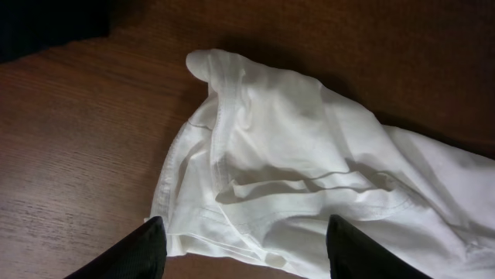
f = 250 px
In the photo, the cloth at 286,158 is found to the right of the gripper.
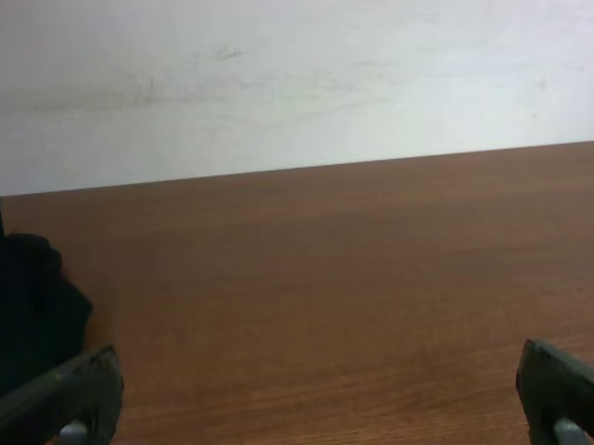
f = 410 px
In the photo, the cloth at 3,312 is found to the left of the gripper.
